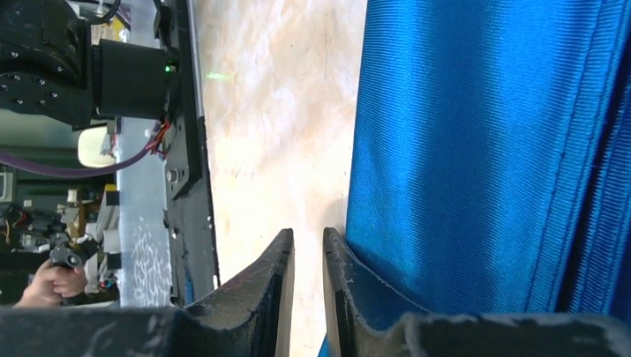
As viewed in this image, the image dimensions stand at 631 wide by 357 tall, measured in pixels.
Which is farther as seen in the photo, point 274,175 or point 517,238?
point 274,175

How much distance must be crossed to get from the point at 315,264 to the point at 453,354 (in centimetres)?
13.4

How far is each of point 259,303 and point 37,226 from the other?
2.844ft

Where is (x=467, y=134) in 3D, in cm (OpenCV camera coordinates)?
(3.8, -1.1, 9.6)

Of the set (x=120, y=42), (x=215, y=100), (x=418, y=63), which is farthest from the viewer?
(x=120, y=42)

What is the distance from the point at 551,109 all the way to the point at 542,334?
0.201ft

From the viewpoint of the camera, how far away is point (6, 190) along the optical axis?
539.7cm

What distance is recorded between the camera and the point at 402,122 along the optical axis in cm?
11.3

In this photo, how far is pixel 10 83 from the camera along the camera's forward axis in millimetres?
255

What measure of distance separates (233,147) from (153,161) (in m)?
0.246

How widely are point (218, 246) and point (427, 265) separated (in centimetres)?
19.5

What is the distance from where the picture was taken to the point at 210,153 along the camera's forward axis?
0.945 ft

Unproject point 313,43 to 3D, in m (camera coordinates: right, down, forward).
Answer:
(-0.001, -0.058, 0.165)

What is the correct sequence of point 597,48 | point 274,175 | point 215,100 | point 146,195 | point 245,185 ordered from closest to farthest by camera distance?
point 597,48 < point 274,175 < point 245,185 < point 215,100 < point 146,195

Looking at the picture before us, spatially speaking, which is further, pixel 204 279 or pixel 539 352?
pixel 204 279

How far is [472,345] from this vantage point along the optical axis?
0.105 ft

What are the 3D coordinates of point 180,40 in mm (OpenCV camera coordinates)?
(-116, -119, 329)

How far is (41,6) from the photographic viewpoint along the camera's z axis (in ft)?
0.876

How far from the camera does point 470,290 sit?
0.095 m

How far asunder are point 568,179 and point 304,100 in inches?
4.58

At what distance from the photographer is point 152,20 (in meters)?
0.457

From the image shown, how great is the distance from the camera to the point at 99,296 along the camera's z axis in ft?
2.645
